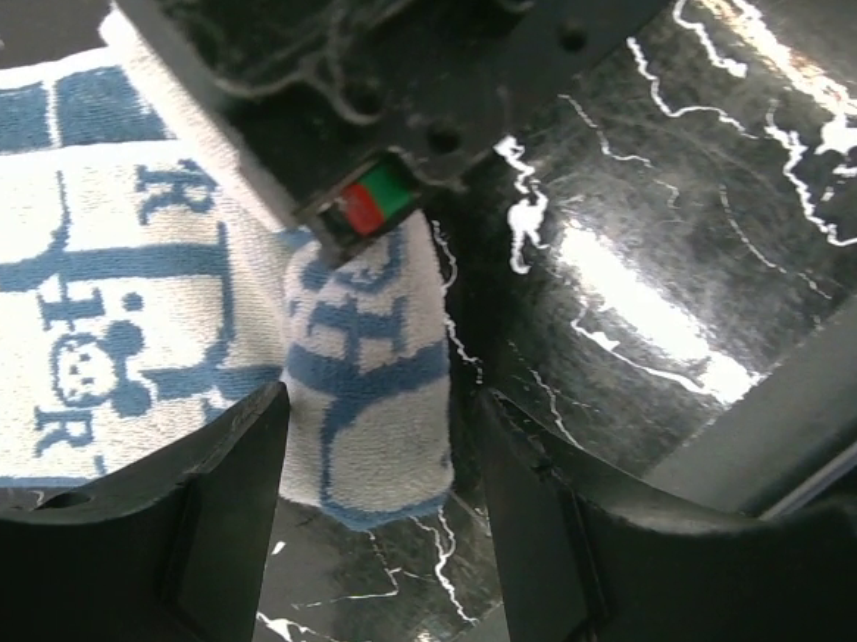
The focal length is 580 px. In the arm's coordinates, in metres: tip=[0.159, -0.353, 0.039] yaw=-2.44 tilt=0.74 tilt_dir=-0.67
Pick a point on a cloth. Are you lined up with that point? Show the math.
Cloth: pixel (110, 293)
Spot straight below the gripper: (381, 405)
Offset right in the picture ≈ -0.092 m
Offset up in the picture ≈ 0.026 m
Picture right, in the arm's axes = (cos(yaw), sin(yaw)) = (cos(-2.44), sin(-2.44)) = (-0.764, -0.645)
Picture up, in the arm's axes = (-sin(yaw), cos(yaw)) = (0.645, -0.764)
Move = offset right × picture right + offset up × picture up = -0.092 × (-0.764, -0.645) + 0.026 × (0.645, -0.764) = (0.087, 0.039) m
New position = tip + move = (0.159, -0.353) + (0.087, 0.039) = (0.246, -0.314) m
Distance to move = √(0.087² + 0.039²) = 0.095 m
Lined up (within 0.02 m)? 0.095 ≥ 0.02, so no
